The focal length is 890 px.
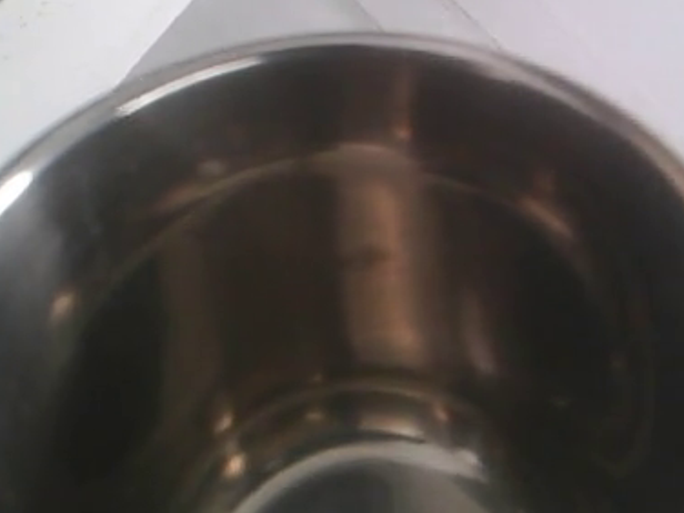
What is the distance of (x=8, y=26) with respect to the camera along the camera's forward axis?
1.079ft

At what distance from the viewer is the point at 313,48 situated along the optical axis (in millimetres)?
96

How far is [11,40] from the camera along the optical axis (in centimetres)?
33.9

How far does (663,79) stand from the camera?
824mm

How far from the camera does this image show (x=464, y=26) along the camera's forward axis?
87.3 cm

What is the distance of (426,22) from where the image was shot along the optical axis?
34.79 inches

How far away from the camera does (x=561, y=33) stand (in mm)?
845

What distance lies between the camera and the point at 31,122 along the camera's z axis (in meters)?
0.41

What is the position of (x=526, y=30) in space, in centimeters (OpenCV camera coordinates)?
(18.1, -22.1, 85.5)

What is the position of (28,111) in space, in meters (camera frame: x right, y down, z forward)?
(-0.138, -0.064, 0.394)

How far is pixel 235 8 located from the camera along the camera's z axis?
940 mm
